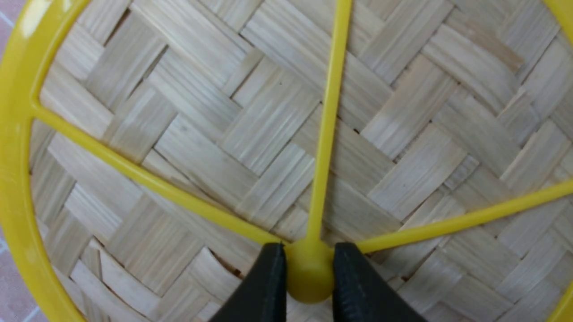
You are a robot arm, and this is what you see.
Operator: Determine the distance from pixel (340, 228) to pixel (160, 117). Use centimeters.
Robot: 6.5 cm
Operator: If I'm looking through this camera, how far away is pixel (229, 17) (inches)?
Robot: I'd estimate 4.6 in.
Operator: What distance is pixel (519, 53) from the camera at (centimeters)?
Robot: 11.4 cm.
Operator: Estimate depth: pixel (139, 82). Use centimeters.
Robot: I'd say 12.3 cm.
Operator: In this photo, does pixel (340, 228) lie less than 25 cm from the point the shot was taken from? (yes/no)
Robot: Yes.
